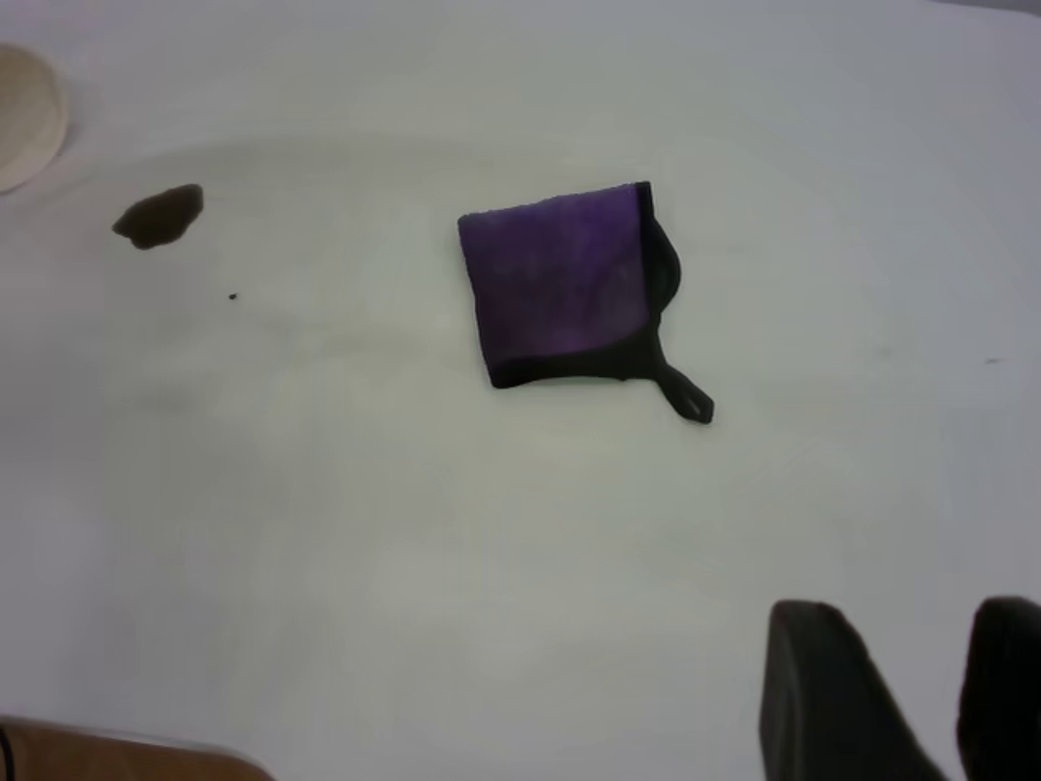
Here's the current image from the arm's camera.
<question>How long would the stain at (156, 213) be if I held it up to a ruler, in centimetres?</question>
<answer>5.2 cm</answer>
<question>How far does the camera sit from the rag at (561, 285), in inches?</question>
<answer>22.2 in</answer>
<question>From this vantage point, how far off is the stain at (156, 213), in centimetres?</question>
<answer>59.9 cm</answer>
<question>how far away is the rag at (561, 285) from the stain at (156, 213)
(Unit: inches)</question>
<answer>9.8 in</answer>
